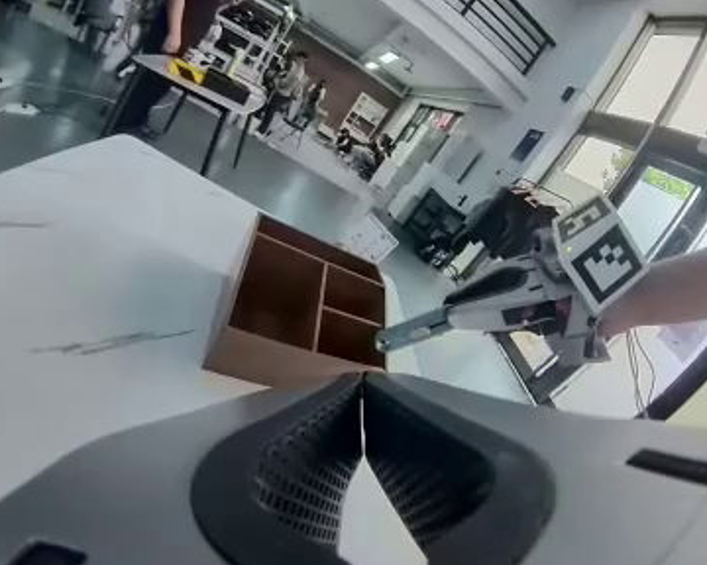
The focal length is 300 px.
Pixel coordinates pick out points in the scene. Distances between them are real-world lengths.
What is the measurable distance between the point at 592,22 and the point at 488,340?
4.555 meters

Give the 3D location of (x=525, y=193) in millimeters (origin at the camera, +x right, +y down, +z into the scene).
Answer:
(1804, -882, 2741)

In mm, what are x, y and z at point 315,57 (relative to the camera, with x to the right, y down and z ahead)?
(-630, -3577, 3887)

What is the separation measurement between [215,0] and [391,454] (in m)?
2.350

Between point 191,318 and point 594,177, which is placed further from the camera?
point 594,177

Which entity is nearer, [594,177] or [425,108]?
[594,177]

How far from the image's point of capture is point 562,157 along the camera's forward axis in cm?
296.2

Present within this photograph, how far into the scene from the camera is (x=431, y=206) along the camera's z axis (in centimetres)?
397.4

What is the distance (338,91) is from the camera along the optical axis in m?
4.145

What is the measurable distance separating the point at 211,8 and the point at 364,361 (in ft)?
7.287

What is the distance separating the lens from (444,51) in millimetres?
3023

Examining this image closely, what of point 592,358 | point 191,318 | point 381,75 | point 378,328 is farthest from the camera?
point 381,75

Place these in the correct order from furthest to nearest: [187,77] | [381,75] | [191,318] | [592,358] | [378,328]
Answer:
1. [381,75]
2. [187,77]
3. [378,328]
4. [191,318]
5. [592,358]

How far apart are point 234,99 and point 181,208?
46.79 inches

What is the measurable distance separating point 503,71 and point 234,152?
363.5 centimetres

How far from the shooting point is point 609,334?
259 millimetres

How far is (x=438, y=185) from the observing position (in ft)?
12.970

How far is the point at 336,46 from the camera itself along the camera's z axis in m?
3.797

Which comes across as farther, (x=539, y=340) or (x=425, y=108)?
(x=425, y=108)

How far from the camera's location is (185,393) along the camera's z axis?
0.263 meters

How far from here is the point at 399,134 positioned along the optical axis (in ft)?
15.161

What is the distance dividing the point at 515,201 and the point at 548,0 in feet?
11.049

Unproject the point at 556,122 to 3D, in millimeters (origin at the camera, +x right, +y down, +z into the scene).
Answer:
(2460, -1821, 2792)
